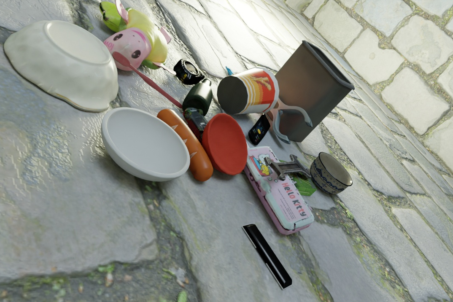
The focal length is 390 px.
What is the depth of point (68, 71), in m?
0.63
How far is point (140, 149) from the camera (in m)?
0.59
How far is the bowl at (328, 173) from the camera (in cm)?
100.6
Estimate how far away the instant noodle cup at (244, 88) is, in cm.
98.2
